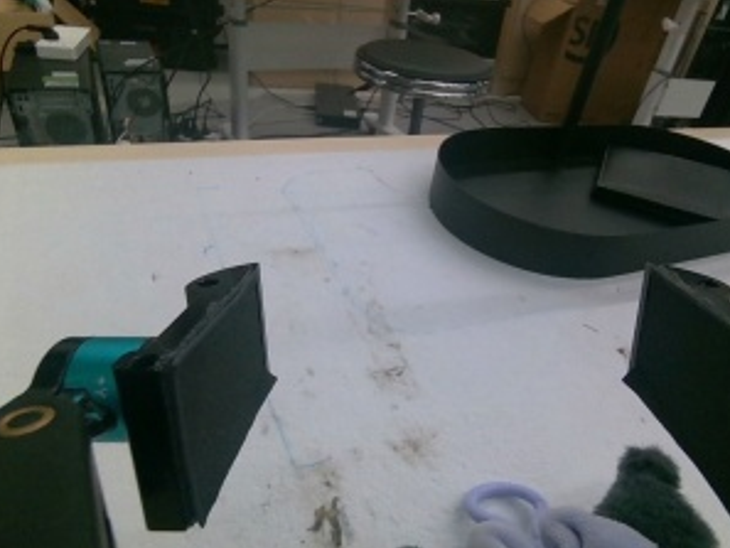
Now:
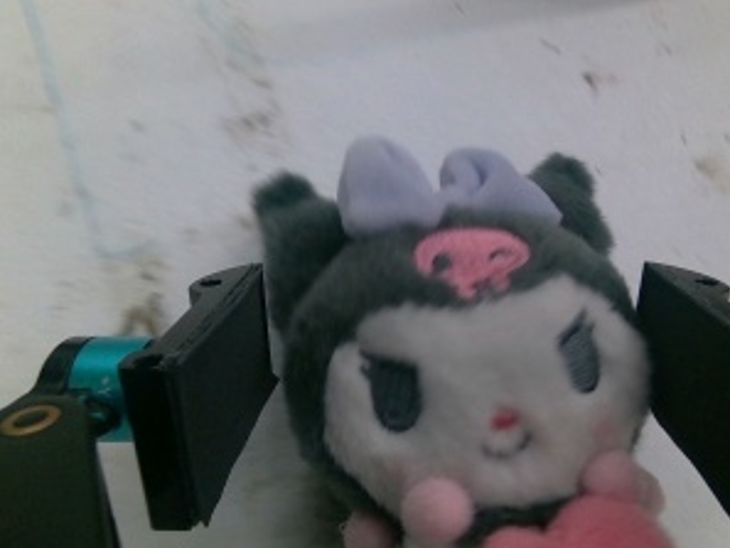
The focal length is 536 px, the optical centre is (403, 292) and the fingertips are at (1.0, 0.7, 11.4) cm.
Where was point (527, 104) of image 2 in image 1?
[581, 368]
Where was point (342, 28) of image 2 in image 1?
[444, 309]
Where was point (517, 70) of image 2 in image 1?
[570, 343]
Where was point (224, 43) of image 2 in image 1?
[364, 316]
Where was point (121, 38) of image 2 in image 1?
[293, 309]
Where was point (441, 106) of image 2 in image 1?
[520, 367]
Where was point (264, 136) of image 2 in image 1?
[399, 384]
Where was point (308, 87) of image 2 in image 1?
[425, 349]
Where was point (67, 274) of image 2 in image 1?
[271, 478]
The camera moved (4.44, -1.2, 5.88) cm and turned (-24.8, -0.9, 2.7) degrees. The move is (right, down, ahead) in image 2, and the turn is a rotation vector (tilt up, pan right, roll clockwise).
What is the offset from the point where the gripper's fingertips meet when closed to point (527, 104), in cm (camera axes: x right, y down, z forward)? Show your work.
Same point in image 1: (581, 368)
Lens distortion: small
Corrected for the turn = (581, 368) rotated by (24.8, 0.9, -2.7) degrees = (595, 121)
Shift in x = 595 - 527 = 68 px
Pixels from centre = 595 - 403 = 192 px
Depth = (focal length · move right - pixels from centre · move ahead) / shift = (536 · 4.44 - 192 · 5.88) / 68 = (2379.84 - 1128.96) / 68 = 1250.88 / 68 = 18.4 cm
Right of the camera = (x - centre x) · depth / focal length = (527 - 403) · 18.4 / 536 = 4.3 cm
Down from the camera = (y - centre y) · depth / focal length = (104 - 292) · 18.4 / 536 = -6.5 cm
Offset = (right, down, depth) - fingertips = (4.3, -6.5, 18.4) - (1.0, 0.7, 11.4) = (3.3, -7.2, 7.0) cm
Between the fingers? no
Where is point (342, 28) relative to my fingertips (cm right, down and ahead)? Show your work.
Same point in image 1: (444, 309)
Lens distortion: small
Corrected for the turn = (444, 309) rotated by (24.8, 0.9, -2.7) degrees = (451, 62)
Shift in x = 451 - 342 = 109 px
Pixels from centre = 451 - 403 = 48 px
Depth = (focal length · move right - pixels from centre · move ahead) / shift = (536 · 4.44 - 48 · 5.88) / 109 = (2379.84 - 282.24) / 109 = 2097.6 / 109 = 19.2 cm
Right of the camera = (x - centre x) · depth / focal length = (342 - 403) · 19.2 / 536 = -2.2 cm
Down from the camera = (y - centre y) · depth / focal length = (28 - 292) · 19.2 / 536 = -9.5 cm
Offset = (right, down, depth) - fingertips = (-2.2, -9.5, 19.2) - (1.0, 0.7, 11.4) = (-3.2, -10.2, 7.8) cm
Between the fingers? no
